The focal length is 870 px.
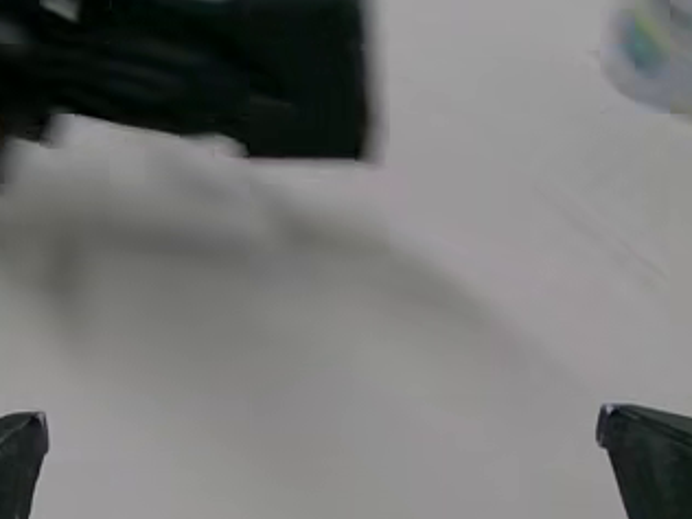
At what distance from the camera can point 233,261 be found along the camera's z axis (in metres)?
0.30

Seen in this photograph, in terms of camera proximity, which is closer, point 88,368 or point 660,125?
point 88,368

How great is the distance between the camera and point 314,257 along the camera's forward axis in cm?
30.8

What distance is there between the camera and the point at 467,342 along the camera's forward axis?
0.922 ft

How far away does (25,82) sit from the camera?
0.765 feet

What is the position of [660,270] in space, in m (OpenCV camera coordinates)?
(0.110, 0.005, 0.322)

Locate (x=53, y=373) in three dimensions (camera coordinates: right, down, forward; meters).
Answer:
(-0.089, 0.034, 0.253)

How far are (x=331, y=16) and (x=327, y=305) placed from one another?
0.10 metres

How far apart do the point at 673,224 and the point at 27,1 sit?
0.24 m

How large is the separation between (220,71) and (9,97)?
0.06 metres

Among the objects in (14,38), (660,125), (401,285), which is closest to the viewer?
(14,38)

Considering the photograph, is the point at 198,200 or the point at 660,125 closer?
the point at 198,200

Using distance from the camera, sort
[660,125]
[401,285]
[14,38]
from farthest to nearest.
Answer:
[660,125]
[401,285]
[14,38]

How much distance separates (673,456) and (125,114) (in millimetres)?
191

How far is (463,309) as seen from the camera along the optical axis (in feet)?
0.97

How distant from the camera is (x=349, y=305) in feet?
0.95

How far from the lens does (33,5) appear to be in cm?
23.2

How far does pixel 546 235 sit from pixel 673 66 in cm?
11.6

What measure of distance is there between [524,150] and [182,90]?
0.18 m

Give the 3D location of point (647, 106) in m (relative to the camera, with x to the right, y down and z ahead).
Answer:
(0.132, -0.067, 0.412)

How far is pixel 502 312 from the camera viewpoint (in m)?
0.30

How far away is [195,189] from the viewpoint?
33.0 centimetres
